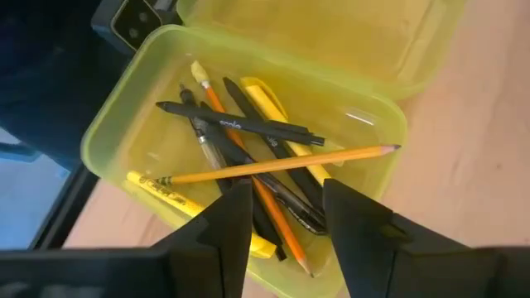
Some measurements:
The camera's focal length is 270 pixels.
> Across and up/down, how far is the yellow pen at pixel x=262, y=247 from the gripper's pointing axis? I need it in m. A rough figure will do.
left by 0.01 meters, down by 0.07 meters
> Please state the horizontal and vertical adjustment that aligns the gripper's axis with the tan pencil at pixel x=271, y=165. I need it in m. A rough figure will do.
left by 0.01 meters, down by 0.02 meters
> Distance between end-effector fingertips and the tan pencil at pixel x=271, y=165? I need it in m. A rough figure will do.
0.08 meters
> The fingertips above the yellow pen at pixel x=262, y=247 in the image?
yes
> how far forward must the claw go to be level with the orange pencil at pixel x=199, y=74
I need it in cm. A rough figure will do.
15 centimeters
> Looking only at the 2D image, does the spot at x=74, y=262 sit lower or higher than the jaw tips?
lower
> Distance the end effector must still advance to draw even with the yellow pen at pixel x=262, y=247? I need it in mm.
54 millimeters
